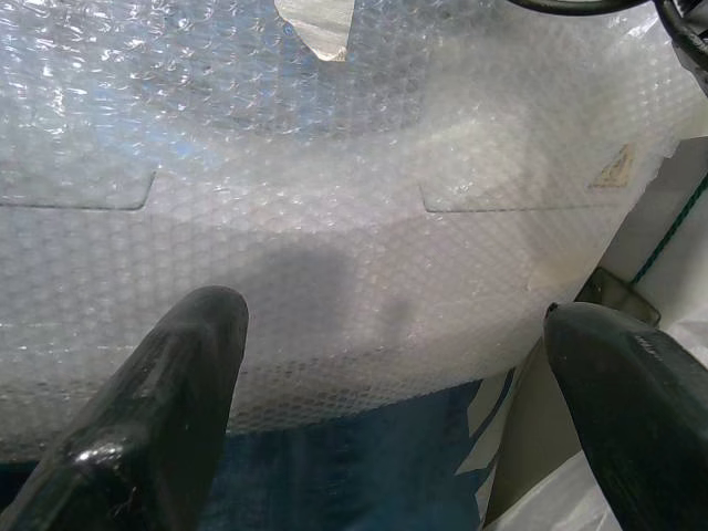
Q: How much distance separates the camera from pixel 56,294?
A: 199 millimeters
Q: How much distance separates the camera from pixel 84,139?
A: 171 millimeters
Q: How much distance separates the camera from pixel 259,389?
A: 277 millimeters
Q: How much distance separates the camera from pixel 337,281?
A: 250 millimeters
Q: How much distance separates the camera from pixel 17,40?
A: 152 millimeters
